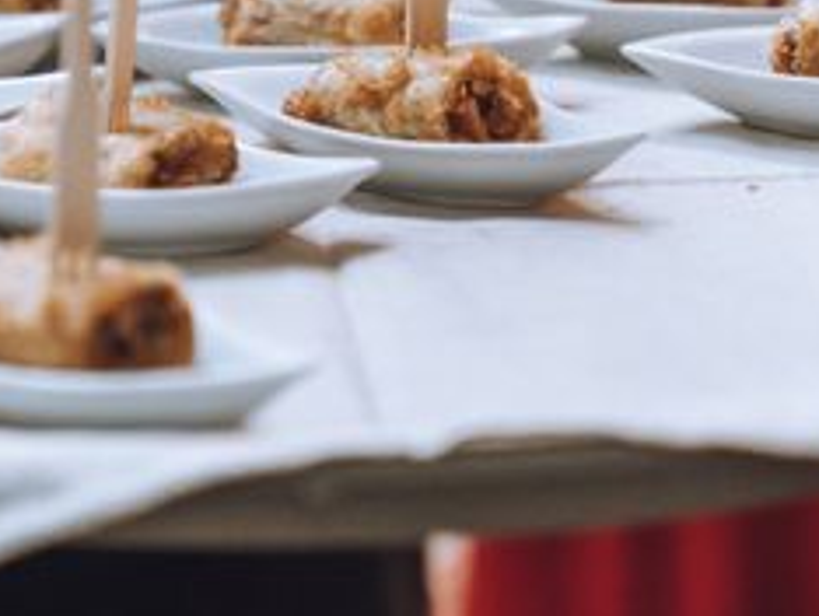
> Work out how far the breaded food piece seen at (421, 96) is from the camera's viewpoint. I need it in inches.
About 31.5 in.
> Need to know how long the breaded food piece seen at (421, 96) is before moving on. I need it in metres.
About 0.052 m.
